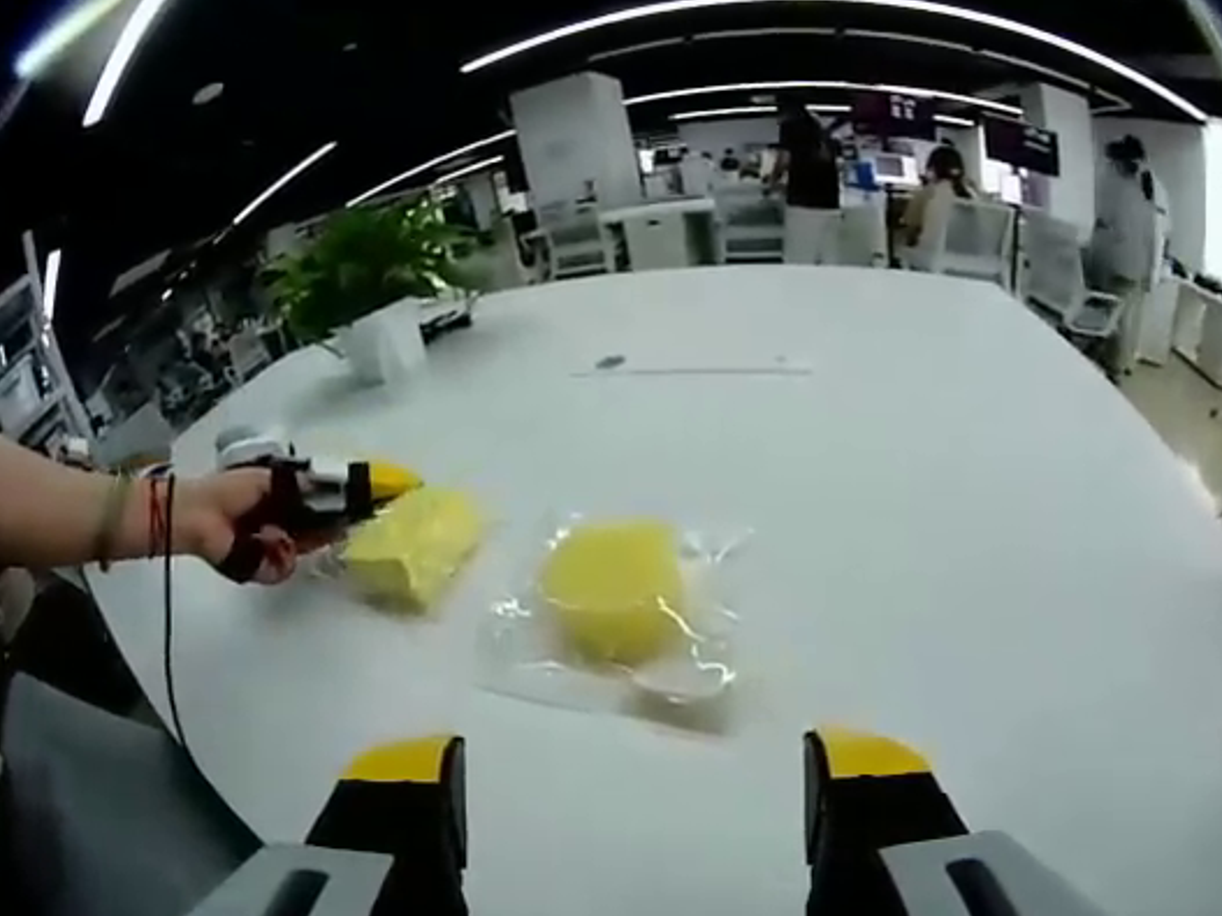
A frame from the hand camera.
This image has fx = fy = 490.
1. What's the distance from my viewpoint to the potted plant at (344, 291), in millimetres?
604mm
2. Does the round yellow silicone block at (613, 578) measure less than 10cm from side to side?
Yes
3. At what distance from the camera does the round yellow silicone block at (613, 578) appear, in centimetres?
25.6cm
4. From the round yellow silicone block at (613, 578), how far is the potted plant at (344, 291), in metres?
0.687m
